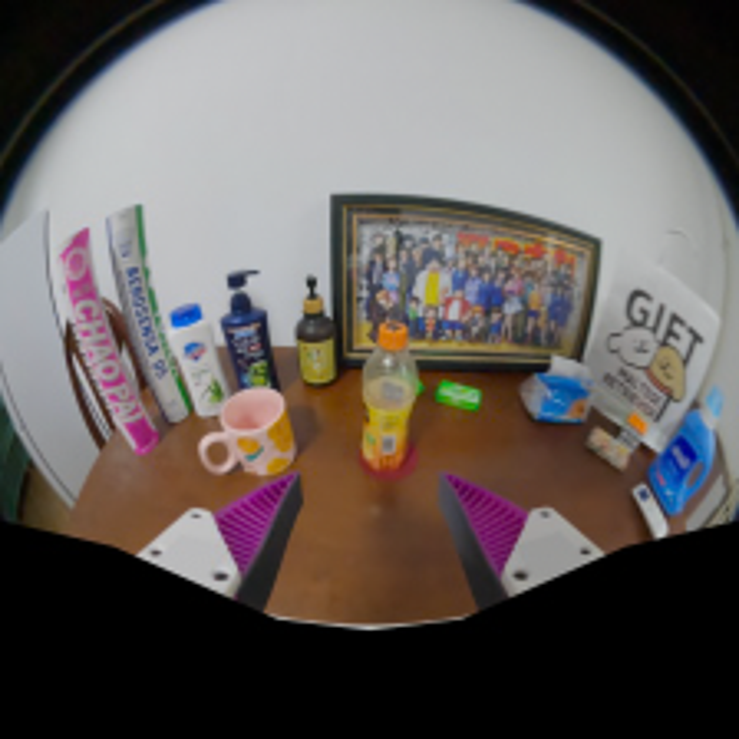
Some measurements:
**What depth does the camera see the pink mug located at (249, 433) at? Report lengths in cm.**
~32.9 cm

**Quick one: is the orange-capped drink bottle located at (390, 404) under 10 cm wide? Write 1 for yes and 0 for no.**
1

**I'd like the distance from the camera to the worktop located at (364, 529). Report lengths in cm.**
~32.1 cm

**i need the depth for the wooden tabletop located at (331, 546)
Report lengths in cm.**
~30.0 cm

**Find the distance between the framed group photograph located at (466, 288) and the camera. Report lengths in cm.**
~54.3 cm

